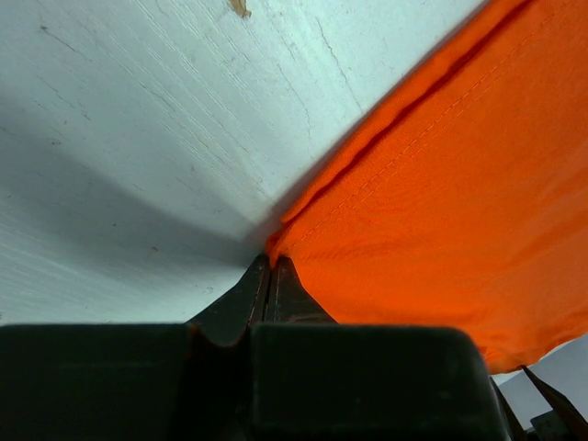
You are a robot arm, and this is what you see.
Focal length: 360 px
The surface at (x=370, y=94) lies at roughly 11.5 centimeters from the camera.
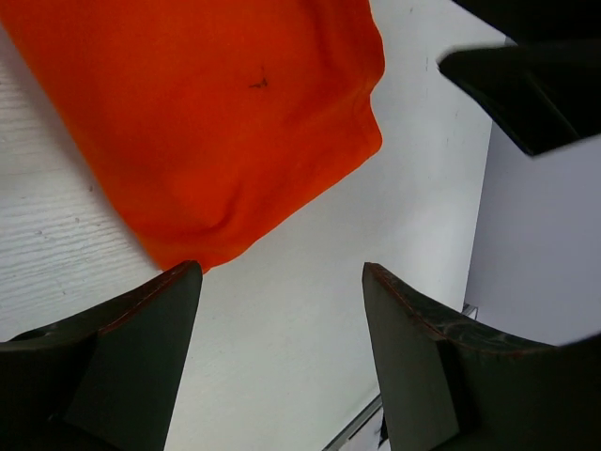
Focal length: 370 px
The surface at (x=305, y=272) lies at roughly 36.5 centimeters from the camera.
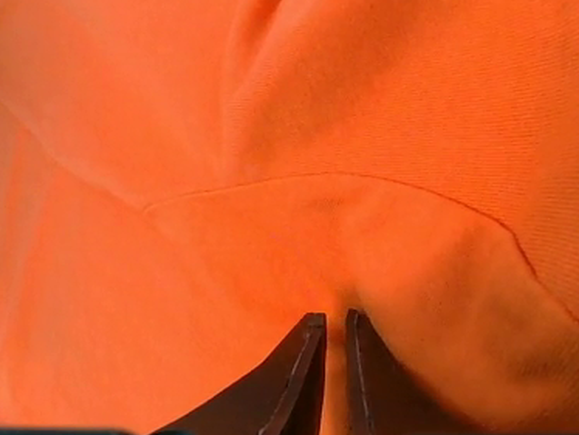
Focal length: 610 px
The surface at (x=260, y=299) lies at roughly 18.0 centimeters from the camera.
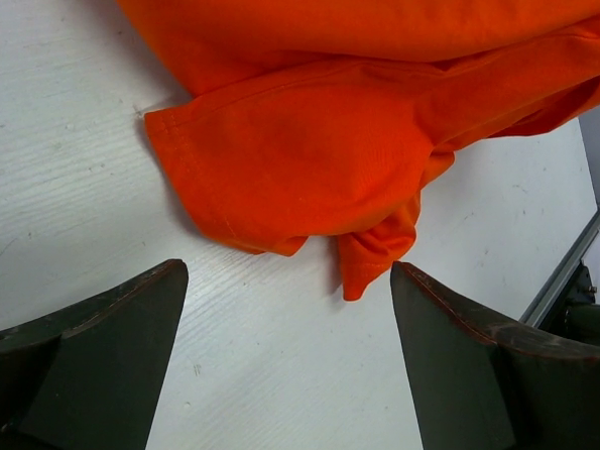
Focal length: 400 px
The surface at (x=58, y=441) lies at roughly 7.5 centimeters from the camera.
